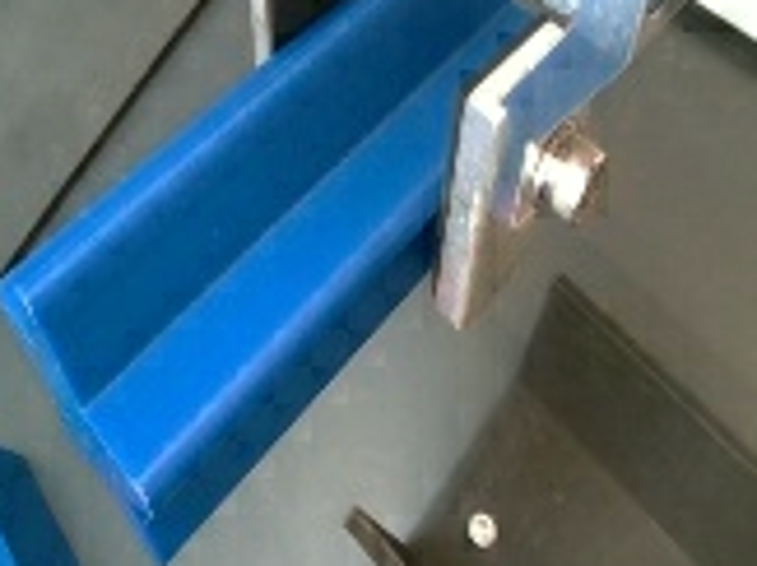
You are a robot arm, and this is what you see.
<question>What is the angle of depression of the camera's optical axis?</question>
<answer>Approximately 62 degrees.</answer>
